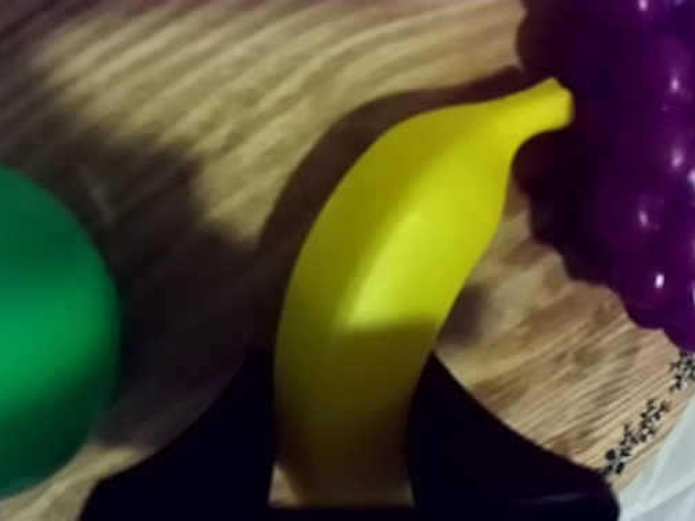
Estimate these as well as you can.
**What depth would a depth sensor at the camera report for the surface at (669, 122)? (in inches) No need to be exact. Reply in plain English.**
Looking through the camera, the surface at (669, 122) is about 4 in away.

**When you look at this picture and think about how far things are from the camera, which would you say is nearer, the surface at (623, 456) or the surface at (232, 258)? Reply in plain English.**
From the camera's viewpoint, the closer of the surface at (623, 456) and the surface at (232, 258) is the surface at (232, 258).

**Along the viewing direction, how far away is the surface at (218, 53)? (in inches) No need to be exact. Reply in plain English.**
The distance from the camera to the surface at (218, 53) comes out to 4 in.

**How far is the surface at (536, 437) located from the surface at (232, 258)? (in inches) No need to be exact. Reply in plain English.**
The actual distance between the surface at (536, 437) and the surface at (232, 258) is close to 5 in.

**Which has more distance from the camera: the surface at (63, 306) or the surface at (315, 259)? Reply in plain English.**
In terms of distance to the camera, between the surface at (315, 259) and the surface at (63, 306) the larger belongs to the surface at (315, 259).

